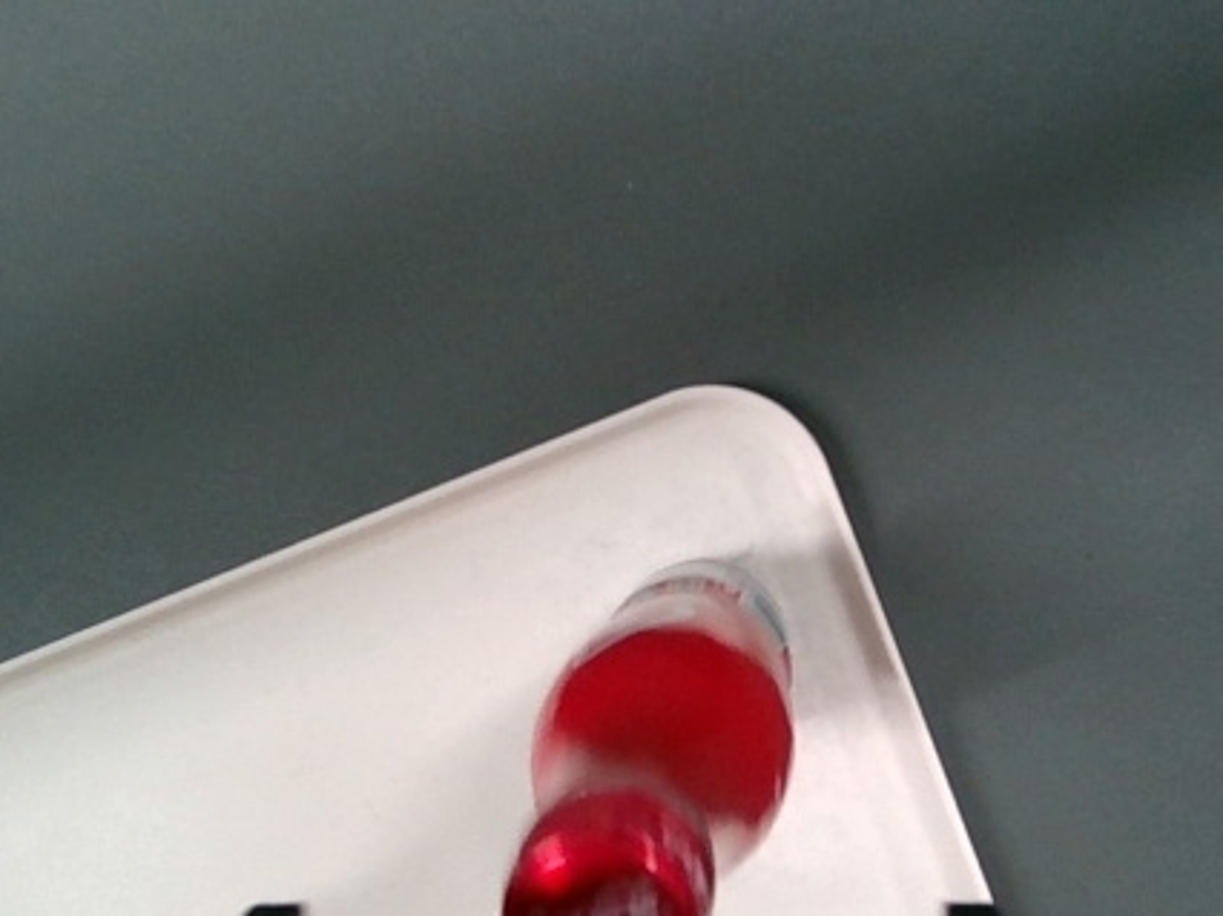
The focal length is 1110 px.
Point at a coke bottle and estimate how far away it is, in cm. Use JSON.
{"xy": [647, 822], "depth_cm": 15.7}
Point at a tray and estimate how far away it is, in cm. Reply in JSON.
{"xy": [182, 808], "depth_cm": 33.5}
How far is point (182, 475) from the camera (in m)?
0.327
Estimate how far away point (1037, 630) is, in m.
0.317
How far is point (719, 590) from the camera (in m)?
0.278
